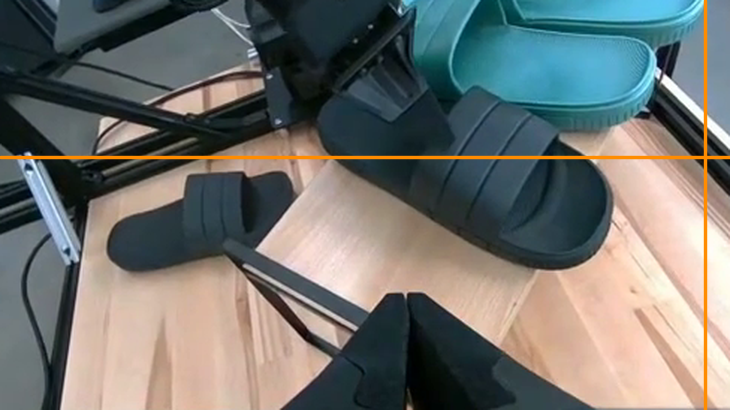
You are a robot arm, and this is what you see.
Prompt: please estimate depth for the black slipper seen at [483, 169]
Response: Roughly 11.8 inches.

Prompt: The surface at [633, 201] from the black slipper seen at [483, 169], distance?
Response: Roughly 10.9 inches.

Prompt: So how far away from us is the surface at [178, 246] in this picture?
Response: Roughly 22.1 inches.

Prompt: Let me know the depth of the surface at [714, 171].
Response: Roughly 19.1 inches.

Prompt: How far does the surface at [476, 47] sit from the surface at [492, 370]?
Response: Roughly 14.7 inches.

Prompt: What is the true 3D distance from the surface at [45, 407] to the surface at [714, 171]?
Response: Roughly 29.3 inches.

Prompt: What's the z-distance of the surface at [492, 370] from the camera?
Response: Roughly 2.7 inches.

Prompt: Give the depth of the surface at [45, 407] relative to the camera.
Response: Roughly 20.2 inches.

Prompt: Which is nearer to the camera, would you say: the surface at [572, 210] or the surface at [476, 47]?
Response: The surface at [572, 210].

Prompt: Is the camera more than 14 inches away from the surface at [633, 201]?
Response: Yes.

